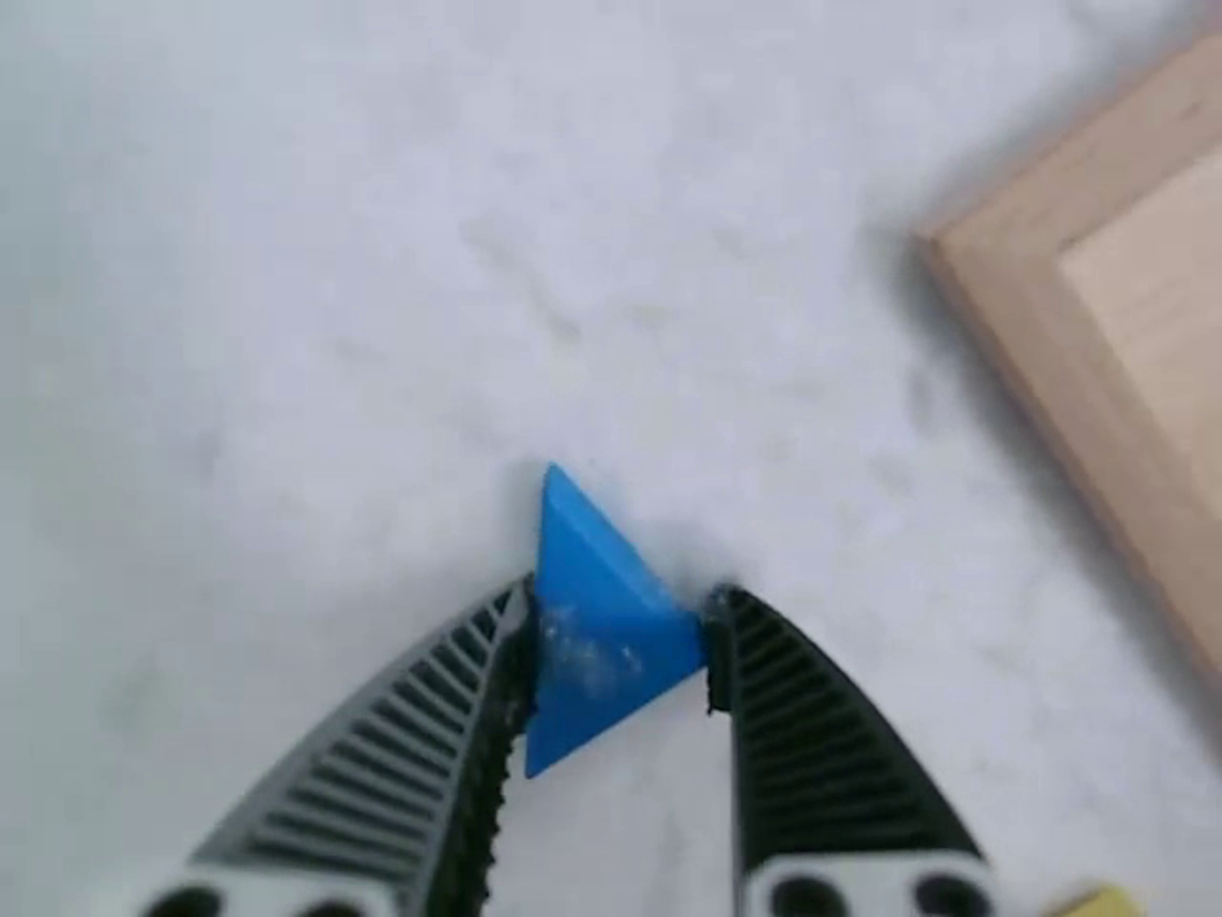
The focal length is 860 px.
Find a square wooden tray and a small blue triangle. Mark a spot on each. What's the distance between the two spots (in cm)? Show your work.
Square wooden tray: at (1070, 306), depth: about 10.2 cm
Small blue triangle: at (573, 572), depth: about 11.1 cm
Offset across the image: about 6.8 cm
Depth offset = 11.1 - 10.2 = 0.9 cm
Straight-line distance = sqrt(offset across the image^2 + depth offset^2) = sqrt(6.8^2 + 0.9^2) = 6.9 cm
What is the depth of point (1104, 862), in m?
0.14
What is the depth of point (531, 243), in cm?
10.4
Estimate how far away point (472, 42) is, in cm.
9.6
